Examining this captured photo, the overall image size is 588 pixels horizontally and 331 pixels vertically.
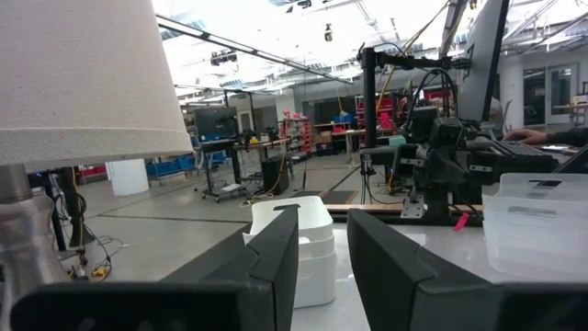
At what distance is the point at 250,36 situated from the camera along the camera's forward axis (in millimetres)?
5160

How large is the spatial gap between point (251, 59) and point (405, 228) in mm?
5363

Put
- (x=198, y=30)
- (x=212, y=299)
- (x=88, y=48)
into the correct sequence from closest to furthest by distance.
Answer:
(x=212, y=299) → (x=88, y=48) → (x=198, y=30)

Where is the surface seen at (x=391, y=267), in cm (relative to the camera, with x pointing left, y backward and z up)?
(-2.2, -6.8, -2.2)

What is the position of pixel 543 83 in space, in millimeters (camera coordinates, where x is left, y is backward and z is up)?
(-3969, -4728, 1371)

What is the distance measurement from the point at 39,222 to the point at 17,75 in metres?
0.130

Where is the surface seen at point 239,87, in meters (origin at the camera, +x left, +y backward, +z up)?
(1.072, -5.567, 1.511)

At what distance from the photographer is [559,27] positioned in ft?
15.090

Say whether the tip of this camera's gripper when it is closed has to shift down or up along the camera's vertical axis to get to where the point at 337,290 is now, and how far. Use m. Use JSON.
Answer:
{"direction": "down", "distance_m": 0.184}

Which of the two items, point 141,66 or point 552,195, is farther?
point 552,195

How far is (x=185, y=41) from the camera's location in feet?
17.213

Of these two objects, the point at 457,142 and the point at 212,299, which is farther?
the point at 457,142

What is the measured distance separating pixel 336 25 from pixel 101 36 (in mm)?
5667

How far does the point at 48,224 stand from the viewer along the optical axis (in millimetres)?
225

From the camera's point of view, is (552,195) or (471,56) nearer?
(552,195)

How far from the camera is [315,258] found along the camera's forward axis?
1.517 ft

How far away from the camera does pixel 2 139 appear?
0.410ft

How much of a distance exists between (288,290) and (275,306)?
0.019 m

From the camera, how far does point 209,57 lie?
5.462 m

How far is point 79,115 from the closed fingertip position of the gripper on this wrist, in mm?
140

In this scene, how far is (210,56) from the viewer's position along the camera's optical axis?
545.7 centimetres

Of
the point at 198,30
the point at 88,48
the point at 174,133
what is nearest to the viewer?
the point at 88,48

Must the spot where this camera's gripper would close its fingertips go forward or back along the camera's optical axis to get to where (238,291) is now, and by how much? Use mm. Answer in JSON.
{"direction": "back", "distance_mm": 74}

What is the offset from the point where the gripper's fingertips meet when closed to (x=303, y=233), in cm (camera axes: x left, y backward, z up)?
(-0.1, -34.7, -8.1)

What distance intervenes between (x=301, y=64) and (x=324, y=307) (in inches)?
215.36

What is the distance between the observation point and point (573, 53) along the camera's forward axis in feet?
14.972

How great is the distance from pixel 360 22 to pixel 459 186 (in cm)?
521.5
